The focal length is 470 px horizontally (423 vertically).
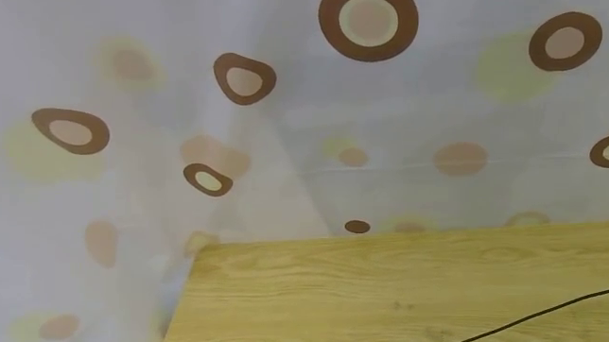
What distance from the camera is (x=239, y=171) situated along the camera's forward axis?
0.732 m

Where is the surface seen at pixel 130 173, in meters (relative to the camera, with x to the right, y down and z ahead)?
(-0.230, 0.008, 0.711)

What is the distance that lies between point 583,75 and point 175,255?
0.692 metres

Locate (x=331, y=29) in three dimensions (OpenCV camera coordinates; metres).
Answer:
(0.031, -0.162, 0.521)

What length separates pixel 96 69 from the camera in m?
0.584

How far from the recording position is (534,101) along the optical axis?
0.532 m

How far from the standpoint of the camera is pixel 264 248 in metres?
0.873

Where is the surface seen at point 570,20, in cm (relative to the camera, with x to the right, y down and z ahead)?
(26.9, -17.1, 45.6)

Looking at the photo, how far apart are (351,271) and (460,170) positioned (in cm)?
27.0

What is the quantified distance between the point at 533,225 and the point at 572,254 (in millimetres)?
84

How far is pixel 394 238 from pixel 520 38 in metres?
0.433

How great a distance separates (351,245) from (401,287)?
5.38 inches

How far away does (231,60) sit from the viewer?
0.557 m

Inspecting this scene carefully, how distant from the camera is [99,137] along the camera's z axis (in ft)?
2.000

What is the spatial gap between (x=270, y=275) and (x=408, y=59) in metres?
0.480

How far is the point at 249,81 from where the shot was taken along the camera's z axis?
1.873ft

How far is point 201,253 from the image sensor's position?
90.6 centimetres

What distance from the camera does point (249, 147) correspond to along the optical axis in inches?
27.16
